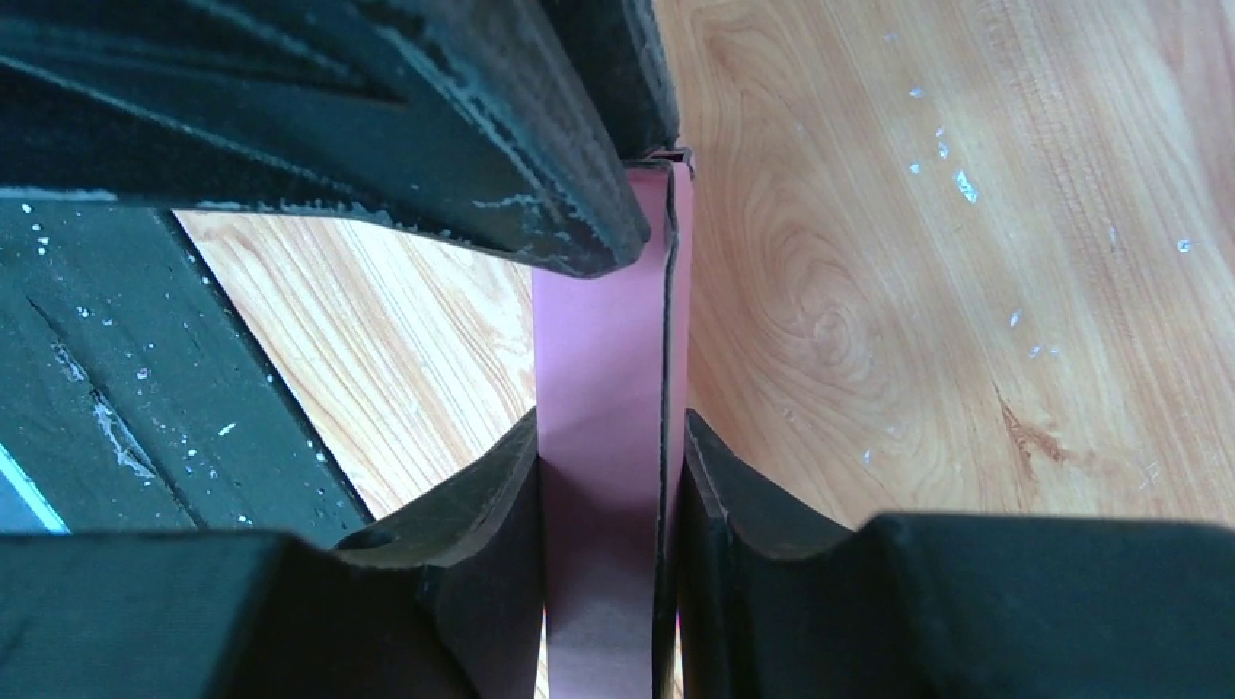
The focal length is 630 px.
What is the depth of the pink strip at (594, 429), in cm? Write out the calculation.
Actual size ≈ 2.5 cm
Edge pixels: (538, 428), (684, 433)
Apparent size = √((684 − 538)² + (433 − 428)²) = 146 px
Depth = focal length × actual size ÷ apparent size = 630 × 2.5 ÷ 146 = 10.8 cm
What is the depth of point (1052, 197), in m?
0.155
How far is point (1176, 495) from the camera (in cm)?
17.1
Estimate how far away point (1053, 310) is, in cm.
16.3
